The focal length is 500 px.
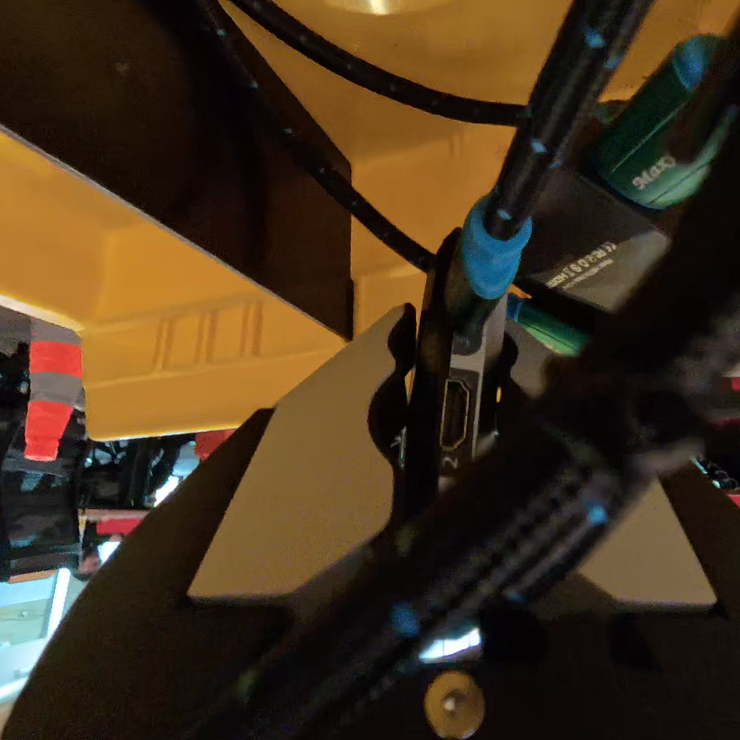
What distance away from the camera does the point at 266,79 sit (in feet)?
0.53

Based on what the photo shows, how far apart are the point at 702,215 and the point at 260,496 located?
0.07m

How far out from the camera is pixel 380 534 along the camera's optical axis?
7.2 centimetres

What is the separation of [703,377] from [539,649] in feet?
0.13

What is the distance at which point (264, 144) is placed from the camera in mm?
157

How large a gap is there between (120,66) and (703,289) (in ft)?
0.41

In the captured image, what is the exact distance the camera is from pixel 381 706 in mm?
50

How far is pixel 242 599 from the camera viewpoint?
0.220 ft

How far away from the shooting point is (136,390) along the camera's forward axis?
9.47 inches

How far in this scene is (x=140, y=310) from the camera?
24.6 cm

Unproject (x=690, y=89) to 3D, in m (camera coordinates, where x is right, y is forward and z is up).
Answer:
(0.045, 0.063, 0.039)

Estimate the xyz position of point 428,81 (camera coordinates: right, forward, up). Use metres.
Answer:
(0.021, 0.162, 0.095)

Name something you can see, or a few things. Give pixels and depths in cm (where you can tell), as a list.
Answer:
- thin grey hdmi switch (460, 412): 10.7 cm
- black divider (53, 28): 10.5 cm
- blue collar (492, 252): 8.3 cm
- braided cable (502, 560)
- dark box (591, 258): 10.7 cm

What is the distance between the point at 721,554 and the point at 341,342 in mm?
148

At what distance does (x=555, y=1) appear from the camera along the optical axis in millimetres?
131
